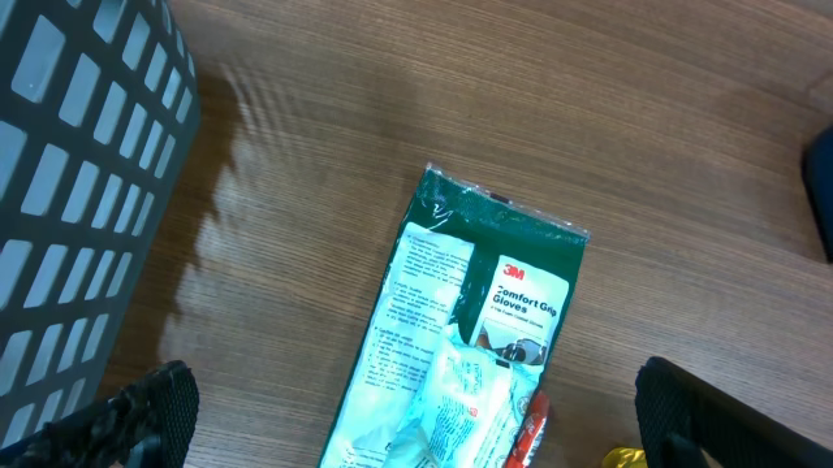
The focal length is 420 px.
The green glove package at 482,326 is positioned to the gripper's right.
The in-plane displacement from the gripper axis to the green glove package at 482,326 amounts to 4.5cm to the right and 11.7cm down.
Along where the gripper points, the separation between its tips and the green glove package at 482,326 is 16.7cm.
